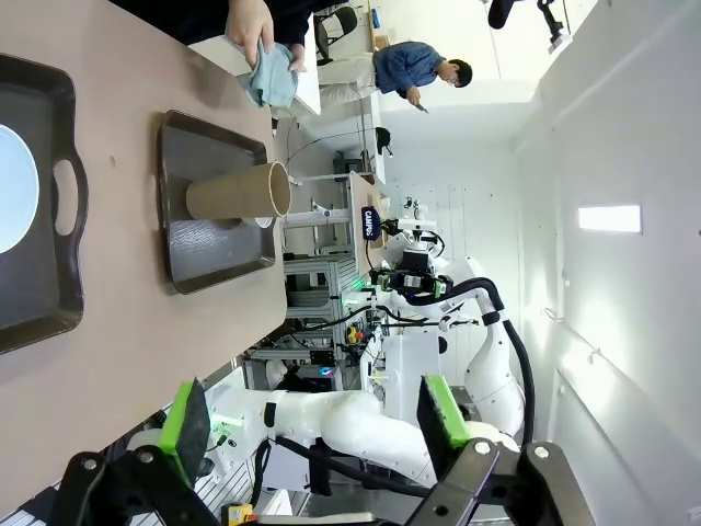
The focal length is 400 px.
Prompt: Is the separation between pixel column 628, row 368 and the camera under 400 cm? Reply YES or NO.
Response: YES

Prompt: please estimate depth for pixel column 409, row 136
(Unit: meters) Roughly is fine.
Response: That's 4.77 m.

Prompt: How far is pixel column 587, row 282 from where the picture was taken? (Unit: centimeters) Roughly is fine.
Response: Around 284 cm.

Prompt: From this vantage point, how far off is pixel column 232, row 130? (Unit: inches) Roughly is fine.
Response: 29 in, roughly.

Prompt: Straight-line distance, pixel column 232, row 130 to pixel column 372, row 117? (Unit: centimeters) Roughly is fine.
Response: roughly 314 cm

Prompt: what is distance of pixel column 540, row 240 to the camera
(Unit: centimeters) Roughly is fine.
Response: Maybe 402 cm.

